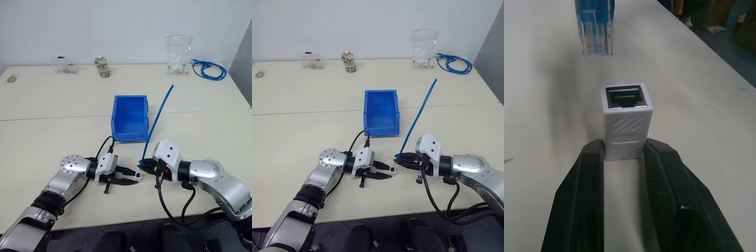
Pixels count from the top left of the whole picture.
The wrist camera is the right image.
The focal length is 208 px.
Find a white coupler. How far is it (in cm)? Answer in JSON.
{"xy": [626, 123], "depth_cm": 8.7}
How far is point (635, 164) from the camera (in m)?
0.103
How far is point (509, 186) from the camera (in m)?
0.094
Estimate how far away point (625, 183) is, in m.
0.096
